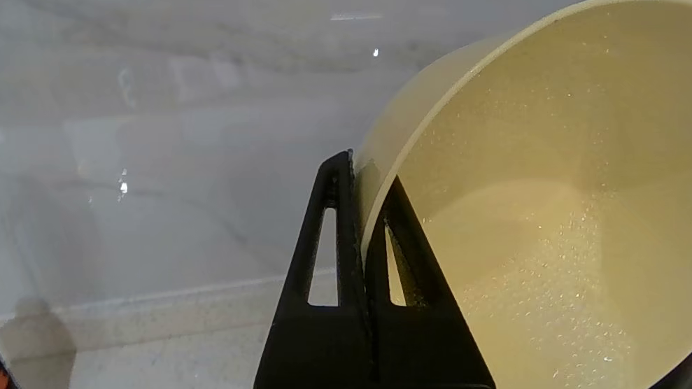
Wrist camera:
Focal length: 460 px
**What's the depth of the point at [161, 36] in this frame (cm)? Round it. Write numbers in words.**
Thirty-five centimetres.

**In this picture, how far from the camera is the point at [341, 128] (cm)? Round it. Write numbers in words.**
Forty-two centimetres.

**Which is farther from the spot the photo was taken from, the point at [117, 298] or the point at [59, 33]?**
The point at [117, 298].

